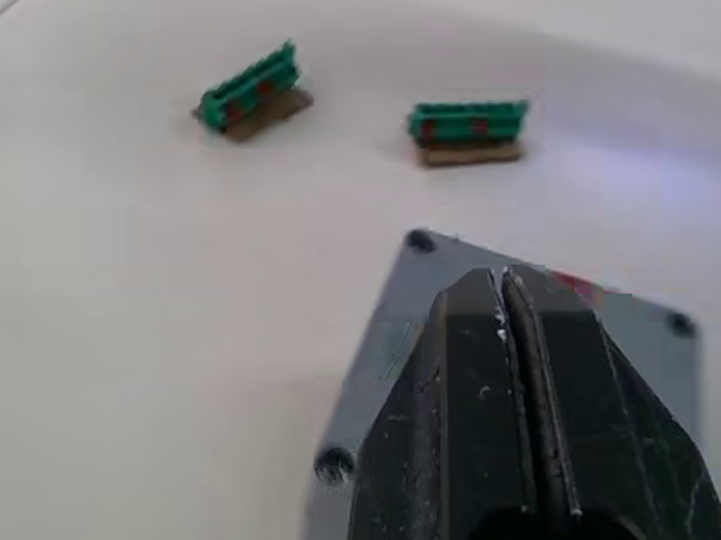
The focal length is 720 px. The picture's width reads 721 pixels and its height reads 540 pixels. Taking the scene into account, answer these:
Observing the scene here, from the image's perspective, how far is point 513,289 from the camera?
80 millimetres

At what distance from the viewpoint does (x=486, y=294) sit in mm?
81

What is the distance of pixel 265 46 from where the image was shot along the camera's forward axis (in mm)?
294

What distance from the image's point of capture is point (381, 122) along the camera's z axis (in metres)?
0.274

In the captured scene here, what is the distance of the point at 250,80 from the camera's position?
25.9 centimetres

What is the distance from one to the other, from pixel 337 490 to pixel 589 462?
3.11 inches

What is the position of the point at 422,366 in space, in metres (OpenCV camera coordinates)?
(0.006, 0.010, 0.072)

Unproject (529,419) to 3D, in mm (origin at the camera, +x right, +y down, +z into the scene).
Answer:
(16, 14, 65)

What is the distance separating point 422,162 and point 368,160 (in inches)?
0.79

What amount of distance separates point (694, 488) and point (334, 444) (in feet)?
0.269

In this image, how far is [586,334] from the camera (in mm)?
71

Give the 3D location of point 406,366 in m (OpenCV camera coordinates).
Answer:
(0.005, 0.010, 0.076)

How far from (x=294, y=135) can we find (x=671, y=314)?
0.152m

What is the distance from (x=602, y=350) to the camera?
0.227 ft

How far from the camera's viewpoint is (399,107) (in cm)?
27.9

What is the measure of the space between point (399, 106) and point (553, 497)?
238 millimetres

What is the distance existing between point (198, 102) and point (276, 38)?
5.3cm

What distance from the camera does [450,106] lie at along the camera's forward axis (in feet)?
0.846
